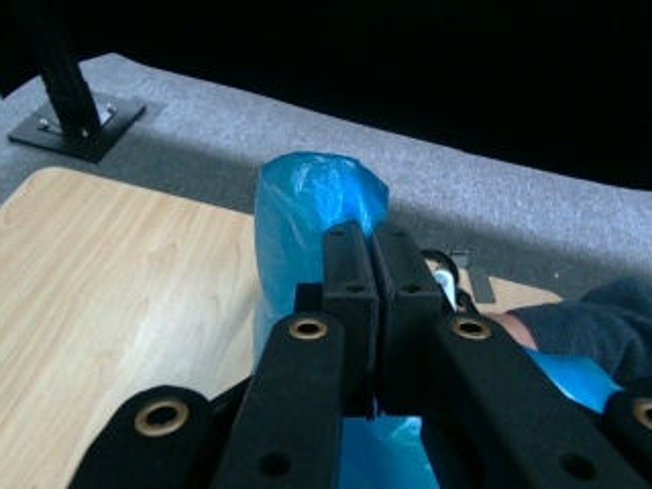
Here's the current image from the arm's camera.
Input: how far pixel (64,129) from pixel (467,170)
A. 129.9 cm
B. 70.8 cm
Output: A. 129.9 cm
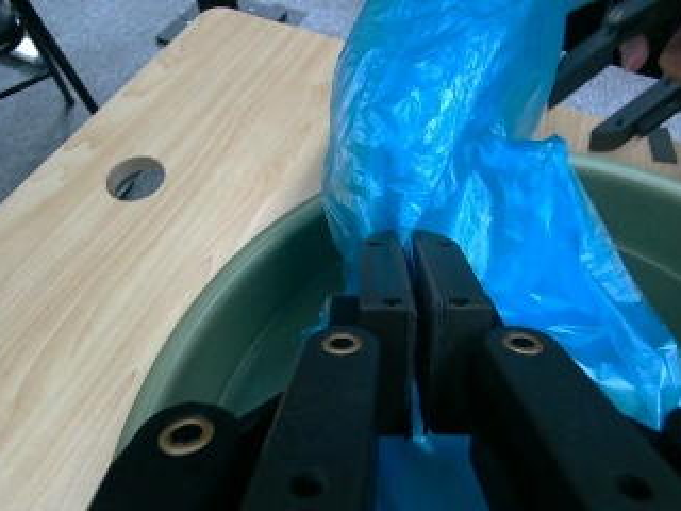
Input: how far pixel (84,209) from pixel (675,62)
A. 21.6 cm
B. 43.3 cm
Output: B. 43.3 cm
